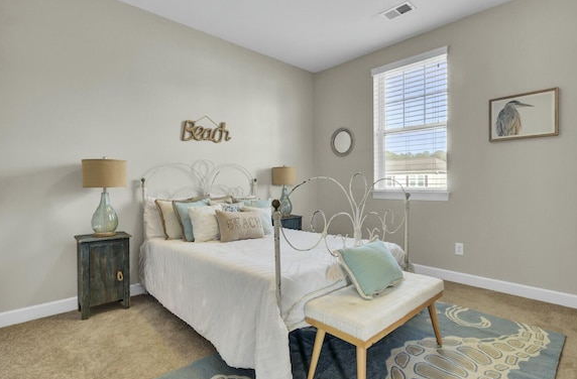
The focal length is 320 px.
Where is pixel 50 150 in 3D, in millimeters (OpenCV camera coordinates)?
(-1978, -322, 2776)

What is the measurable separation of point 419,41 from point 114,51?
318cm

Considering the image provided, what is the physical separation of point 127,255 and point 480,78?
3741 mm

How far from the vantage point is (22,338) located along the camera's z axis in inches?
93.4

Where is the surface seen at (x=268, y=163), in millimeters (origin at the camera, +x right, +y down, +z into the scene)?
(-258, -343, 4344)

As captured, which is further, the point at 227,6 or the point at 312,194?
the point at 312,194

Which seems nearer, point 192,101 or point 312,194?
point 192,101

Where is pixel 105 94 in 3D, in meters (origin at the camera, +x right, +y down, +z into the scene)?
(-1.68, -0.87, 3.05)

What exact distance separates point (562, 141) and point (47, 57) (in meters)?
4.41

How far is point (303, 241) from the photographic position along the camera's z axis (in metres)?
2.85

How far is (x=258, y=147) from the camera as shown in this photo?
4.23m

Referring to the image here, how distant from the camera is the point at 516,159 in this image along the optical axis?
2.95 metres

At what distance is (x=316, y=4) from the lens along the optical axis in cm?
309

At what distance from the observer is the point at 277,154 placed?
4459 mm

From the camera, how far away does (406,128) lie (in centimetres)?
382

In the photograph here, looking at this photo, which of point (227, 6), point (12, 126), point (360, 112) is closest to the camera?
point (12, 126)

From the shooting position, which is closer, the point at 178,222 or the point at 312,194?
the point at 178,222

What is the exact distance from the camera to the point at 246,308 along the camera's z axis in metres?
1.82

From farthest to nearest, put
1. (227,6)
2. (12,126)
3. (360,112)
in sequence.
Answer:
(360,112) > (227,6) > (12,126)

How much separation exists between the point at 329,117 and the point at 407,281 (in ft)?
10.2

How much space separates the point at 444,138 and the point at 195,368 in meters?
3.19

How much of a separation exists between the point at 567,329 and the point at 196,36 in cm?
431

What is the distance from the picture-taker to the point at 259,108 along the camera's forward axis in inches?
167
